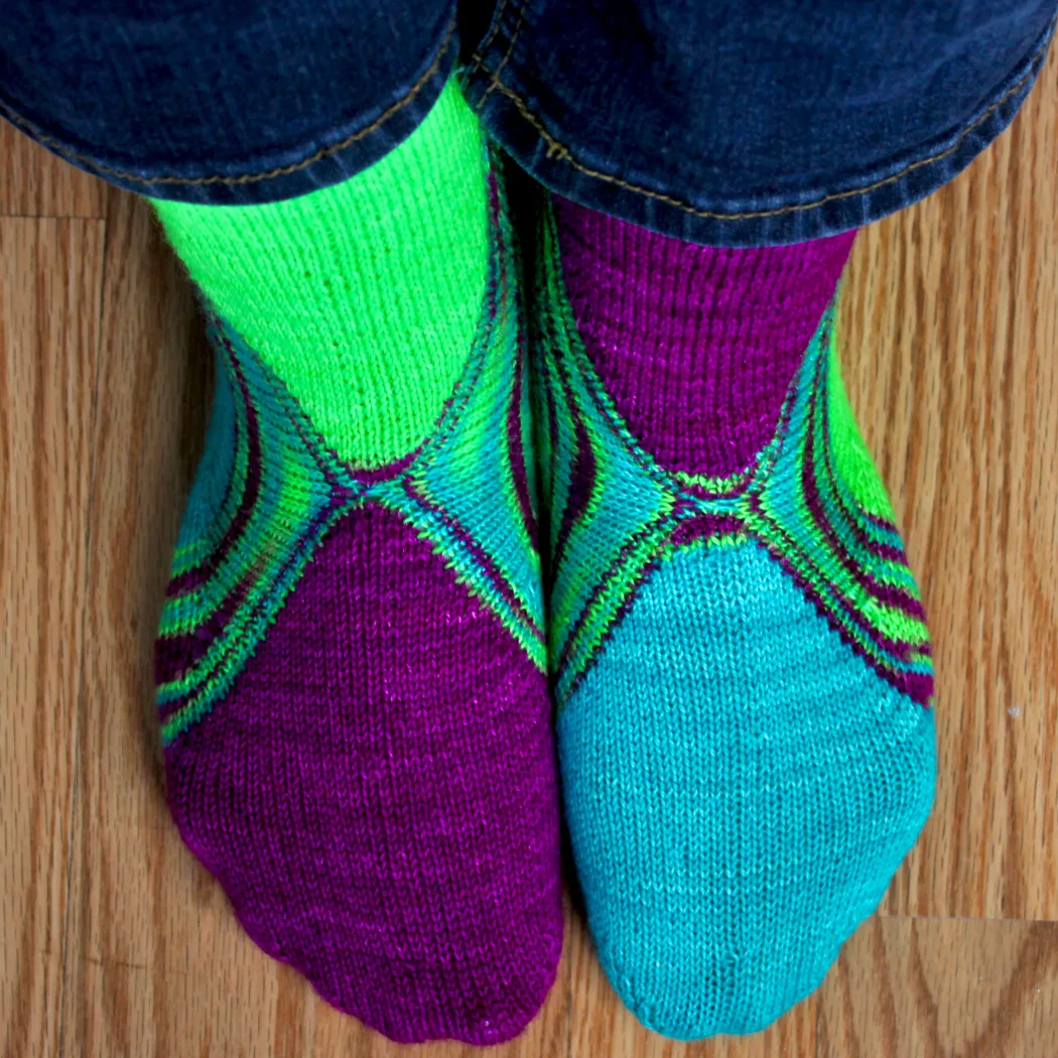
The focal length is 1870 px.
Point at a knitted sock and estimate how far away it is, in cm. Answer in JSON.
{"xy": [372, 596], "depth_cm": 44.0}
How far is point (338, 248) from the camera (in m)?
0.38
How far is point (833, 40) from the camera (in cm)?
31.8
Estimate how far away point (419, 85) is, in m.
0.34
